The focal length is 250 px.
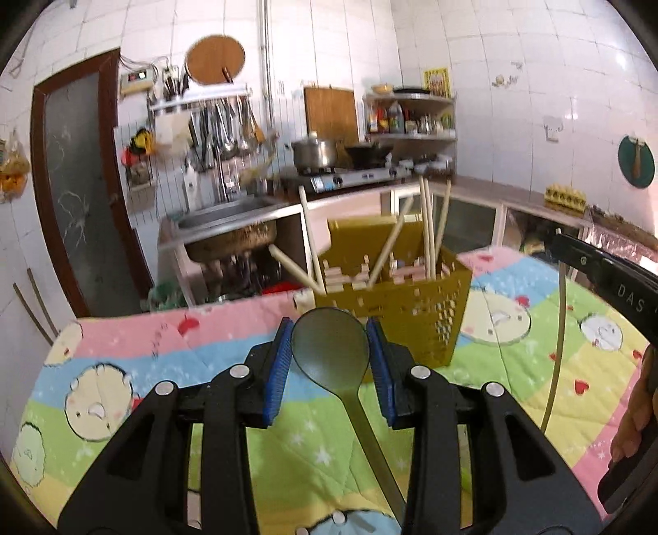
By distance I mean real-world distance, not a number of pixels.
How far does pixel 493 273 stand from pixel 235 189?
4.468 feet

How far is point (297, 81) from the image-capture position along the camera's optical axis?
138.6cm

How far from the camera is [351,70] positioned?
1572 mm

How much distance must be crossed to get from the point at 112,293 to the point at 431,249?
172.0 centimetres

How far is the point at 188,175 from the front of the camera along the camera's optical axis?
1.185 m

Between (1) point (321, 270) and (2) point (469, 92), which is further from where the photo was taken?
(2) point (469, 92)

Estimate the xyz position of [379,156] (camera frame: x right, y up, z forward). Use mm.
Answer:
(308, 645, 1443)

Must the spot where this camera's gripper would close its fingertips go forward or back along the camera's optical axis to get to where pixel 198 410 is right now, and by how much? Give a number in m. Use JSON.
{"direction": "back", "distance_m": 0.070}

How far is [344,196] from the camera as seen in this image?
1.186m

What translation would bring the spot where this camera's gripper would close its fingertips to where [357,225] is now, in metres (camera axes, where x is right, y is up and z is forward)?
(0.030, 0.073, 0.132)

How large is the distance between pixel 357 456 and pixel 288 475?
0.213 ft

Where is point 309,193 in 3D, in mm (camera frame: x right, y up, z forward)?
(-95, 335, 1208)

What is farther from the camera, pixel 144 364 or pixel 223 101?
pixel 223 101

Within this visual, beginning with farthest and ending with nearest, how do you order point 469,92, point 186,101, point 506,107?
1. point 469,92
2. point 506,107
3. point 186,101

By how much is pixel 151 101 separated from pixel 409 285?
59.20 inches

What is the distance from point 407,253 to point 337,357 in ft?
0.647

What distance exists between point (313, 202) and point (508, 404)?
3.593ft

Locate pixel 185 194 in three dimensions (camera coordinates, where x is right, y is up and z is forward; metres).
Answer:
(-0.815, 0.381, 1.243)

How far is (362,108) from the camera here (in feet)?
5.724

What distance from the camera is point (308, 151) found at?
1236mm

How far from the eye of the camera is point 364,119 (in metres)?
1.784

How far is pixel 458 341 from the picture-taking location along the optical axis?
294 millimetres

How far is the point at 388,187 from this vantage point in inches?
53.58

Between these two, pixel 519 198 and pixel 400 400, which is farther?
pixel 519 198

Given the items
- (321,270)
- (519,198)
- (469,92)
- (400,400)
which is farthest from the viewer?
(469,92)

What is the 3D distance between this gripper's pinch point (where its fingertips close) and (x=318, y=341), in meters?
0.017

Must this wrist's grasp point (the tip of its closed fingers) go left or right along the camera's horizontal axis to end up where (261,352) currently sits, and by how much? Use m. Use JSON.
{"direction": "left", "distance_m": 0.027}
